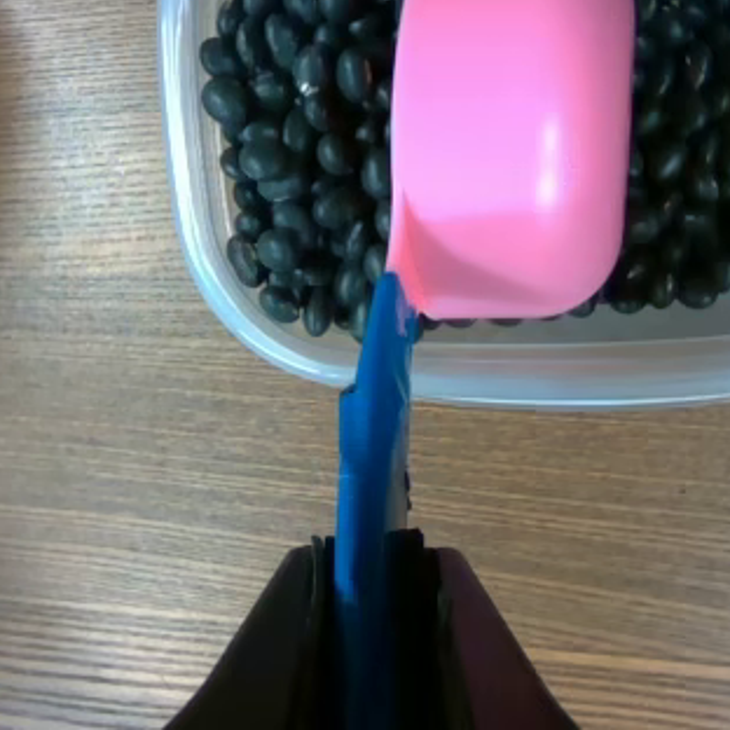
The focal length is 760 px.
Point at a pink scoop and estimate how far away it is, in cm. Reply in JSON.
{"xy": [518, 8], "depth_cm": 11.3}
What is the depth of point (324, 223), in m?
0.16
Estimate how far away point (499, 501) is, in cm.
22.9
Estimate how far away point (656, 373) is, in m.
0.14
